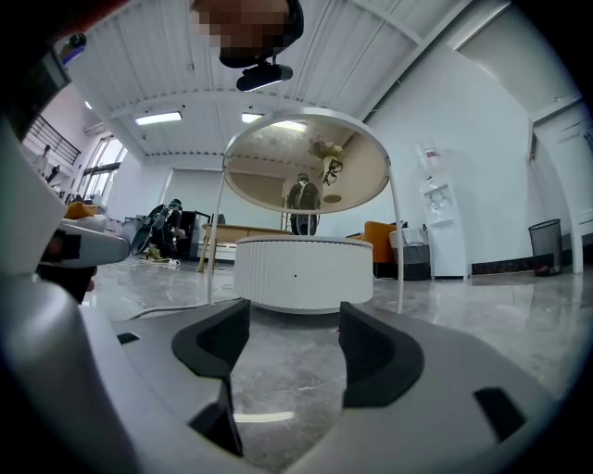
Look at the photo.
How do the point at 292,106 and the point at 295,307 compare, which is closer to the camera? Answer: point at 295,307
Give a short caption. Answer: Gripper facing round tables in a bright room
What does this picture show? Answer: A fisheye view past two open gripper jaws shows a round glass-topped table and a low white ribbed drum on a shiny grey floor in a bright white room.
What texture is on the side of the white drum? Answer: It has fine vertical ribs.
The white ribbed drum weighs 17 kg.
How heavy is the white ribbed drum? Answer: 17 kg
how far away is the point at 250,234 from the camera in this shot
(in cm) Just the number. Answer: 128.8
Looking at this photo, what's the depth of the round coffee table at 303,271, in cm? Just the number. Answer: 26.9
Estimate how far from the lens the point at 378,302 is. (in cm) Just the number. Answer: 45.0
